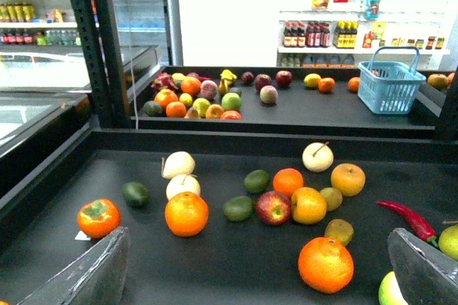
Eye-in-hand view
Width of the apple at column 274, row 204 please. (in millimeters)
81 mm
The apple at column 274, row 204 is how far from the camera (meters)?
0.720 m
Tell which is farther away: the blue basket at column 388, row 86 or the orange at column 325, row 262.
the blue basket
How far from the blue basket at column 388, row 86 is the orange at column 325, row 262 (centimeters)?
106.3 cm
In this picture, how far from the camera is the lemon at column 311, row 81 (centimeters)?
168.9 cm
